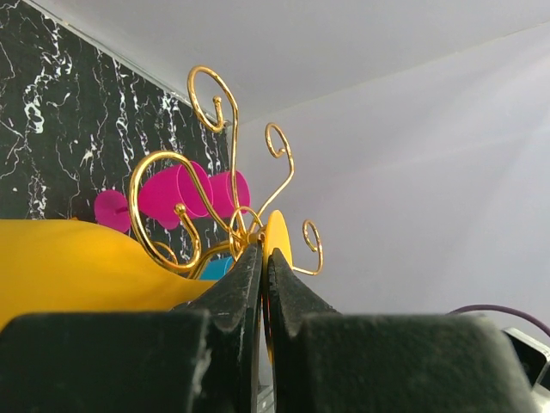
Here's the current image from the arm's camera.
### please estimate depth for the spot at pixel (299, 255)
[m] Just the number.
0.875

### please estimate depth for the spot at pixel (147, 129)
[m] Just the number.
0.667

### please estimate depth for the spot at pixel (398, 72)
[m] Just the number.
0.844

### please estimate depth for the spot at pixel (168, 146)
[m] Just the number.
0.714

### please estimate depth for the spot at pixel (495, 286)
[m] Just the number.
0.676

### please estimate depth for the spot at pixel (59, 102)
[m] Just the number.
0.496

